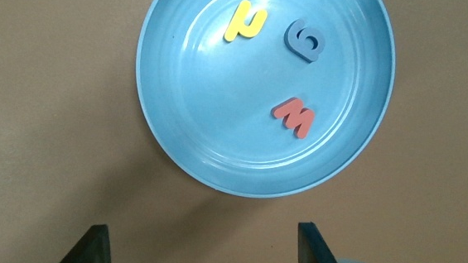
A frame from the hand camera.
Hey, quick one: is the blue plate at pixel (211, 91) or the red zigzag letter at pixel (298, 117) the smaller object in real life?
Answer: The red zigzag letter
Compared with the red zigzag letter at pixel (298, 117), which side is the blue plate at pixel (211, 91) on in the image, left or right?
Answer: Left
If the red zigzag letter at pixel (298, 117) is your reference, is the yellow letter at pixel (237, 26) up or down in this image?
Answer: Up
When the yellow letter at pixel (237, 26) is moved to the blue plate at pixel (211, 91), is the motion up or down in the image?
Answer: Down
